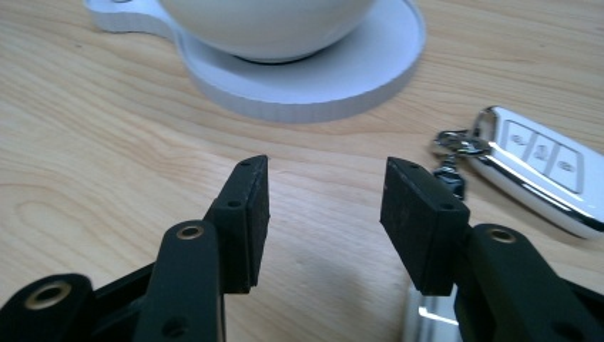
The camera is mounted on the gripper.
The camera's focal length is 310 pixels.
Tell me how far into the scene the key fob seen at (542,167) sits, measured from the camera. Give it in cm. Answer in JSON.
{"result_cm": 13.6}

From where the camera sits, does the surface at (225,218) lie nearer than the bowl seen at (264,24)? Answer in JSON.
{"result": true}

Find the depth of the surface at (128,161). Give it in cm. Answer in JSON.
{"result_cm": 16.5}

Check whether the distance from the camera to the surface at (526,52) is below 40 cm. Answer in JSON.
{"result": true}

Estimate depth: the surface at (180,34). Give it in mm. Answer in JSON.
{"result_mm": 207}

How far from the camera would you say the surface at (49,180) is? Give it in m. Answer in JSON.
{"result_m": 0.160}

